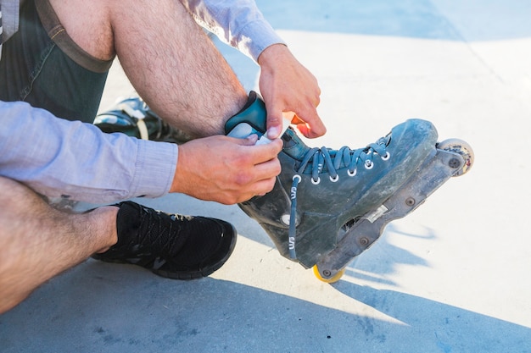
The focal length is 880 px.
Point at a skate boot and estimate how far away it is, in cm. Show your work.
Pixel: (332, 187)
Edges: (244, 211), (456, 153)
Size in the image = √((456 - 244)² + (211 - 153)²) = 220 px
Physical size ≈ 31.6 cm
Distance from the camera = focal length × physical size / size in the image = 880 × 31.6 / 220 = 126.4 cm
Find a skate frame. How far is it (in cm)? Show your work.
Pixel: (391, 210)
Edges: (320, 273), (459, 154)
Size in the image = √((459 - 320)² + (273 - 154)²) = 183 px
Physical size ≈ 26.4 cm
Distance from the camera = focal length × physical size / size in the image = 880 × 26.4 / 183 = 127.0 cm
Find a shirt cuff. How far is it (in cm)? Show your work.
Pixel: (153, 168)
Edges: (146, 195), (162, 142)
Size in the image = √((162 - 146)² + (195 - 142)²) = 55 px
Physical size ≈ 7.2 cm
Distance from the camera = focal length × physical size / size in the image = 880 × 7.2 / 55 = 115.2 cm
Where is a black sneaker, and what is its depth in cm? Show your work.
Pixel: (170, 242)
Edges: (94, 254), (233, 249)
Size in the image = √((233 - 94)² + (254 - 249)²) = 139 px
Physical size ≈ 21.4 cm
Distance from the camera = focal length × physical size / size in the image = 880 × 21.4 / 139 = 135.5 cm
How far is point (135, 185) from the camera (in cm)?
114.3
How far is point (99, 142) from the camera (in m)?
1.120
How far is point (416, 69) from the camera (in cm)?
202.9
